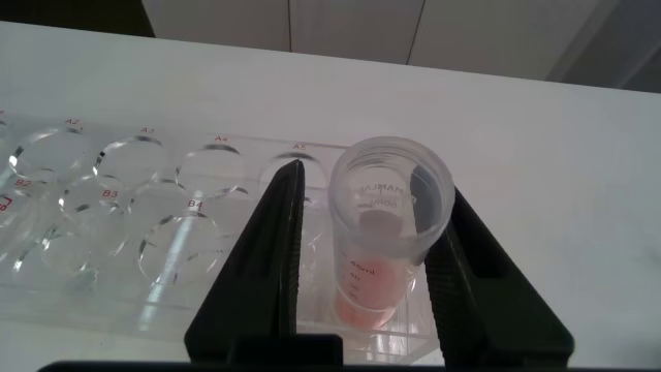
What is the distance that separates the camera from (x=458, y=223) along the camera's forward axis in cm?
9.2

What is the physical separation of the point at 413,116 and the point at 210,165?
15.7cm

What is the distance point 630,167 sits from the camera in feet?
0.781

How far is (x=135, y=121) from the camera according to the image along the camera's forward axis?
0.829 feet

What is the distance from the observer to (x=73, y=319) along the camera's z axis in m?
0.169

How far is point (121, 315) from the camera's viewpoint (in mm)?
170

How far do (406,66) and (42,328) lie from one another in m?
0.301

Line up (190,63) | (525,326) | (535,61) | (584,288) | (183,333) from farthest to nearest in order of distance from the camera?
(535,61)
(190,63)
(584,288)
(183,333)
(525,326)

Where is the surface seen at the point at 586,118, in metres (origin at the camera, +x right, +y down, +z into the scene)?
(0.209, -0.053, 0.265)

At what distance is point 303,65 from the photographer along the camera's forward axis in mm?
293

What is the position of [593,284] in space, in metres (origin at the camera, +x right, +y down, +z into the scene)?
(0.153, 0.057, 0.189)

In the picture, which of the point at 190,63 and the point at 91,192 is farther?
the point at 190,63

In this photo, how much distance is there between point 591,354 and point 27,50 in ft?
1.549

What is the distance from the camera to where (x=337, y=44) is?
0.858 meters

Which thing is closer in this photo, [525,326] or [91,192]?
[525,326]

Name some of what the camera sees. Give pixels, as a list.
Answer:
- tube [387, 233]

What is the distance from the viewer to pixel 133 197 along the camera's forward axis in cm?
20.7

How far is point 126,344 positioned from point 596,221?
0.282 metres
